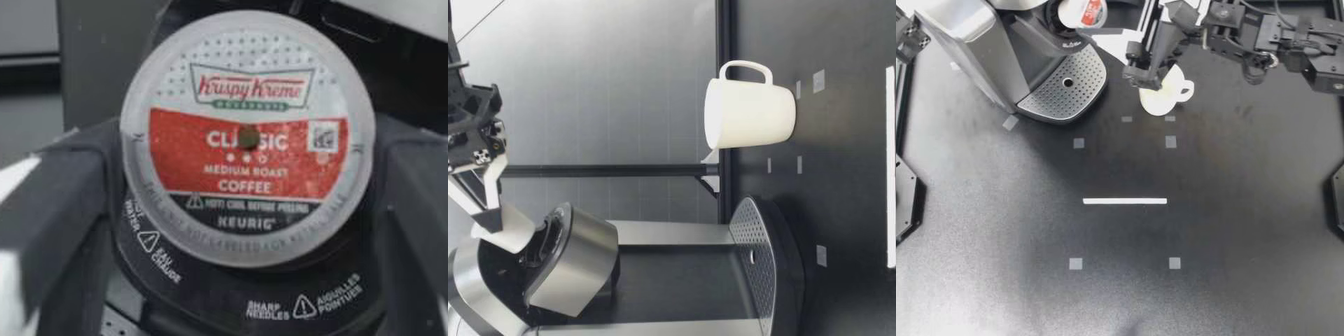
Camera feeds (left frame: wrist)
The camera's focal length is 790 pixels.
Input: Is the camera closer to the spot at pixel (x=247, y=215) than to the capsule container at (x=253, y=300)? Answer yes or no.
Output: yes
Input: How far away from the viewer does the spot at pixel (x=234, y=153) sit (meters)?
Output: 0.118 m or so.
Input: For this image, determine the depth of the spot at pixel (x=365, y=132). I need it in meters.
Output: Estimated at 0.116 m.
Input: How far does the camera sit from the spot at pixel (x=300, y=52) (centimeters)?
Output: I'd say 11.6 cm.
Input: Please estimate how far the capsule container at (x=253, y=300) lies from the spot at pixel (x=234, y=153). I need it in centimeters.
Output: Looks like 9.6 cm.
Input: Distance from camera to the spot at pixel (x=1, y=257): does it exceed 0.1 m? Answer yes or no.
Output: no
